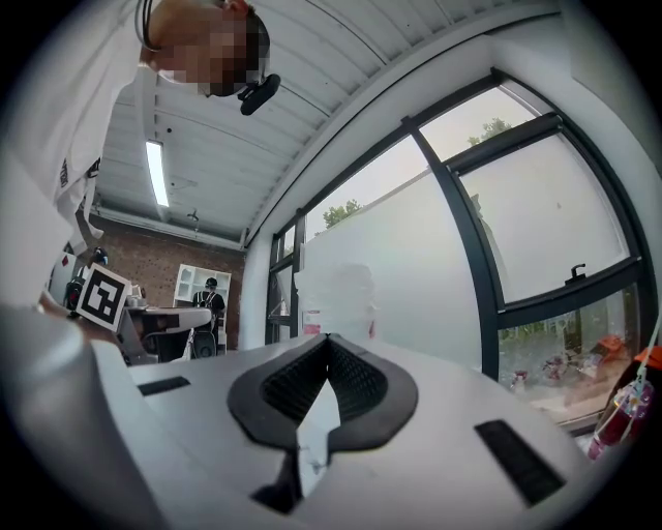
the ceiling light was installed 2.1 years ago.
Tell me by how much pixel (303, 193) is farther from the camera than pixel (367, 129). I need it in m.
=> 0.77 m.
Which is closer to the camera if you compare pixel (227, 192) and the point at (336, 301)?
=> The point at (336, 301).
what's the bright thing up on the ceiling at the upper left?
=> it's a long white tube light.
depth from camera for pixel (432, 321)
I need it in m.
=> 0.72 m.
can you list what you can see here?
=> a black and white gripper, a person in white, someone in the background, a square black and white marker, a ceiling light, a brick wall, white shelves and large windows.
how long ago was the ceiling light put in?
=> 2.1 years ago
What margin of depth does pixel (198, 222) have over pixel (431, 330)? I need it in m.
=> 1.91 m.
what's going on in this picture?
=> a fisheye view from a gripper with black jaws shows a room with big dark-framed windows, someone in white leaning in at the upper left, and another person further back.
